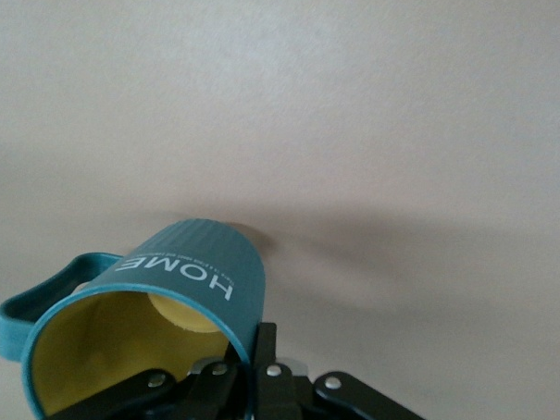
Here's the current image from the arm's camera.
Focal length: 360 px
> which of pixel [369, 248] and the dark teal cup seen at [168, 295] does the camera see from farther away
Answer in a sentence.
That would be pixel [369, 248].
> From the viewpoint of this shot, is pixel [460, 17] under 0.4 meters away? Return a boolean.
true
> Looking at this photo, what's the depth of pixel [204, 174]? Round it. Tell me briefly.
Close to 0.23 meters.
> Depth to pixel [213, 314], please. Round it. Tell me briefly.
Around 0.12 meters.
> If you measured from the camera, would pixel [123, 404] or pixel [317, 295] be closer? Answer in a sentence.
Pixel [123, 404] is closest.
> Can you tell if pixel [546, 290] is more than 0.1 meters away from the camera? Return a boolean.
true
